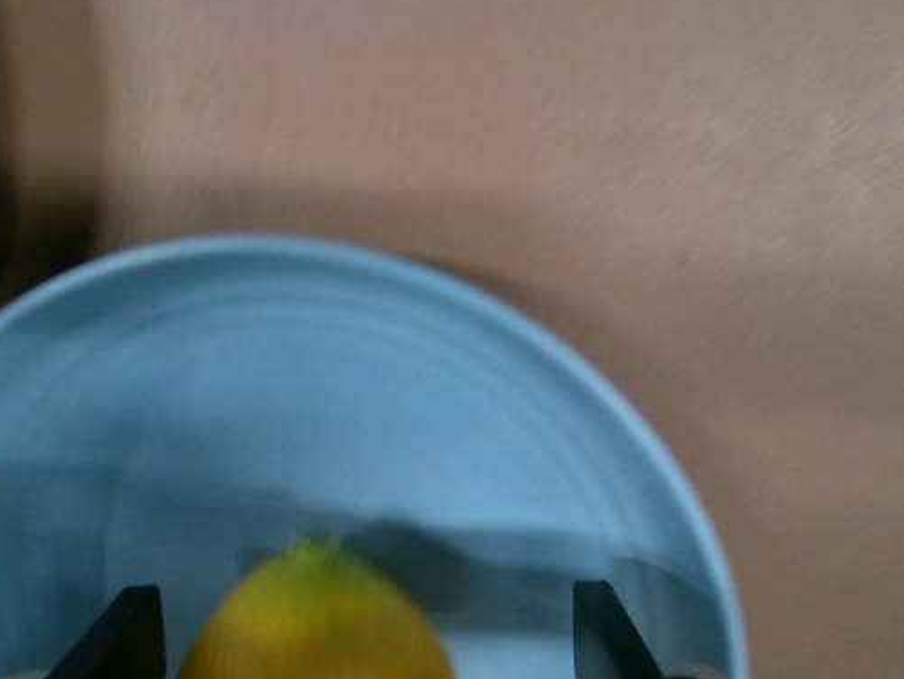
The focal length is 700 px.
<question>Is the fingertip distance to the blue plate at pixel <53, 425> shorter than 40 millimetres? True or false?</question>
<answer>False</answer>
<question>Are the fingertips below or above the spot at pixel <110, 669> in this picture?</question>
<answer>Above</answer>
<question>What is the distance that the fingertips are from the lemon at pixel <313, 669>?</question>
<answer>32 millimetres</answer>
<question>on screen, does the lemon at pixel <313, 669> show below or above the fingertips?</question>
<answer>Below</answer>
